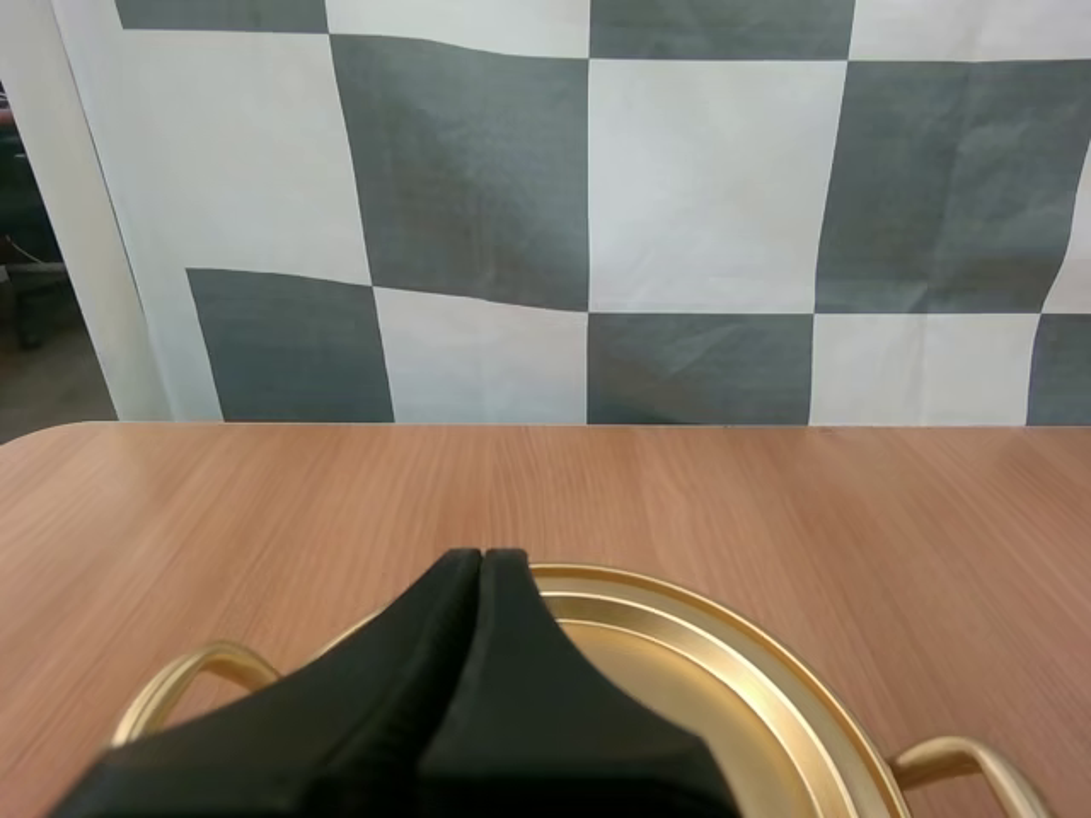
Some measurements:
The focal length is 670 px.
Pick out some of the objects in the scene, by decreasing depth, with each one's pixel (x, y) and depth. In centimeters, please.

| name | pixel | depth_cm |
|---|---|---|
| checkered cloth | [713, 212] | 43.7 |
| round gold metal tray | [783, 743] | 18.4 |

